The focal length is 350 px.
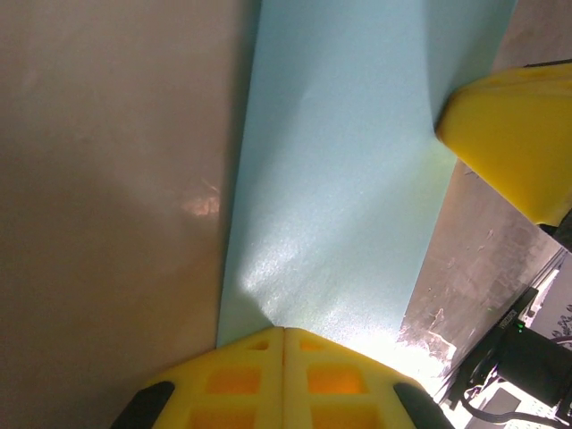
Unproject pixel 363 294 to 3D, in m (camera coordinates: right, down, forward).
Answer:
(0.028, 0.026, 0.119)

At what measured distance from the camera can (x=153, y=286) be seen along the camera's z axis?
6.2 centimetres

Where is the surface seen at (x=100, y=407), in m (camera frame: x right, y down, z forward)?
(-0.033, 0.035, 0.064)

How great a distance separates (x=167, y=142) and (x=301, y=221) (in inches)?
1.50

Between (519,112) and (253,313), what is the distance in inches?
3.23

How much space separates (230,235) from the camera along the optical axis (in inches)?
2.70

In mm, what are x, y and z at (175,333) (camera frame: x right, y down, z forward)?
(-21, 23, 69)

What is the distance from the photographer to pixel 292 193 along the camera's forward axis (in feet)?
0.248

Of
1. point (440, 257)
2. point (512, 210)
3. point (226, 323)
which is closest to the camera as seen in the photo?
point (226, 323)

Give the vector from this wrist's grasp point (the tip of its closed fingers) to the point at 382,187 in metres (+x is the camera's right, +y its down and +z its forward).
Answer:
(0.028, -0.043, 0.006)

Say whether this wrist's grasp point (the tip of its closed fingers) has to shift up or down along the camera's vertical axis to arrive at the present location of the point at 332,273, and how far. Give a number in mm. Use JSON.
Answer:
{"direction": "up", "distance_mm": 18}

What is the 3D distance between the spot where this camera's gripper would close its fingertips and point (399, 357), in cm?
11.0

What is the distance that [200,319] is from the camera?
0.072 metres

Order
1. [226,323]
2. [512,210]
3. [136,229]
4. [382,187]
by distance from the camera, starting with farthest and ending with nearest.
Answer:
[512,210]
[382,187]
[226,323]
[136,229]

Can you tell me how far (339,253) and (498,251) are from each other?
187 mm

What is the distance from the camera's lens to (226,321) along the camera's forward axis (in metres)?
0.078

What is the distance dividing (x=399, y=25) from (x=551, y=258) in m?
0.534

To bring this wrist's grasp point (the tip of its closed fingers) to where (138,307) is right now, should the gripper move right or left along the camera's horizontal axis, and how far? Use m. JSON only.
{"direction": "left", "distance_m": 0.026}

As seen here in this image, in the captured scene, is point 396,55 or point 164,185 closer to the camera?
point 164,185

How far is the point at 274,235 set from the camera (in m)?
0.077

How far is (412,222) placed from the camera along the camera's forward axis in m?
0.123

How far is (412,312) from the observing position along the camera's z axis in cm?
16.3

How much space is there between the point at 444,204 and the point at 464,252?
2.32 inches

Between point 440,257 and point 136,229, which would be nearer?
point 136,229

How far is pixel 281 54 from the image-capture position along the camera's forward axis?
6.0cm

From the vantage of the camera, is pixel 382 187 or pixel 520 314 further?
pixel 520 314

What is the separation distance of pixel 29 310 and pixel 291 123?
5.2cm
